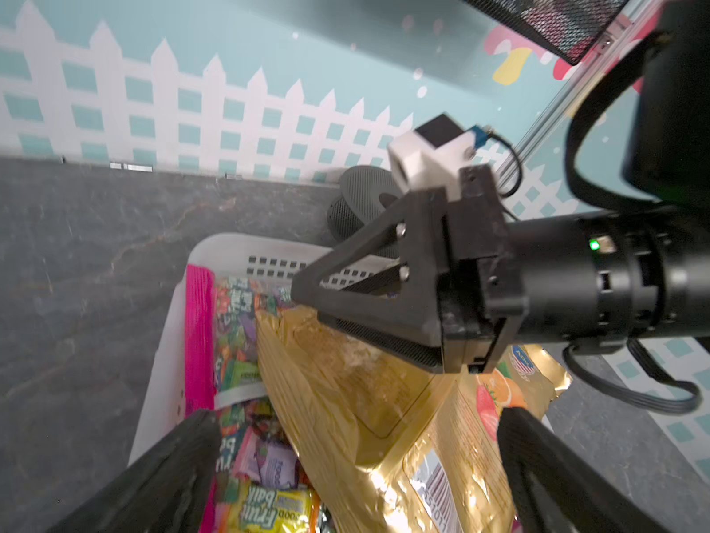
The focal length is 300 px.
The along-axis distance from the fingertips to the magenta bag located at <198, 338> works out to ten centimetres.
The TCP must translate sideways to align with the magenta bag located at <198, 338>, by eleven centimetres left.
